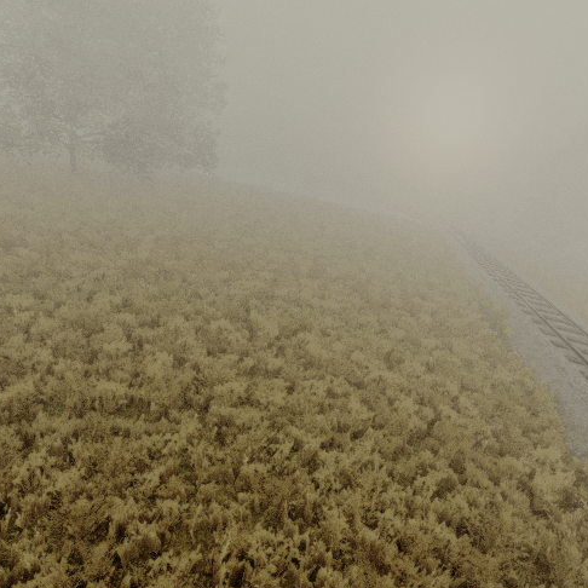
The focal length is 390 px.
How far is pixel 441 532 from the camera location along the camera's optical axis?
5647mm

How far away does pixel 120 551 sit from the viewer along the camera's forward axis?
4706 millimetres

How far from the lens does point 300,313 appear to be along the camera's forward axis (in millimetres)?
12112

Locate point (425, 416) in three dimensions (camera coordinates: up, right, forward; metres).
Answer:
(-2.73, 2.95, 8.44)

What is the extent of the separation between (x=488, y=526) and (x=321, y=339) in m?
6.39

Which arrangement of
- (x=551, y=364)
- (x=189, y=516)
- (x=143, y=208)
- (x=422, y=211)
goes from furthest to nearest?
(x=422, y=211) > (x=143, y=208) > (x=551, y=364) > (x=189, y=516)

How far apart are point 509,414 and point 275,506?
5938mm

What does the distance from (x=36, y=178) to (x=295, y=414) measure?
2457 cm

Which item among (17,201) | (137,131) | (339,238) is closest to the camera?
(17,201)

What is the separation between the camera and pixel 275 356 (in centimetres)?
1024

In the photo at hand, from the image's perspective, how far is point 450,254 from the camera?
2864 centimetres

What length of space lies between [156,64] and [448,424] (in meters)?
27.9

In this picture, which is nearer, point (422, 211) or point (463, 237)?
point (463, 237)

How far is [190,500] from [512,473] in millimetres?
6122

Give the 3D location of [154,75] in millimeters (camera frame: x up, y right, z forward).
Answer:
(14382, -9074, 26101)

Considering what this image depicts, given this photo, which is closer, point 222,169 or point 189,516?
point 189,516

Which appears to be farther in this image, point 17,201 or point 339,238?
point 339,238

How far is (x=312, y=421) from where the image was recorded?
7963 mm

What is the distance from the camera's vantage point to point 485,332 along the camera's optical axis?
13.5m

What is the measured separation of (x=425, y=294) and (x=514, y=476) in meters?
11.3
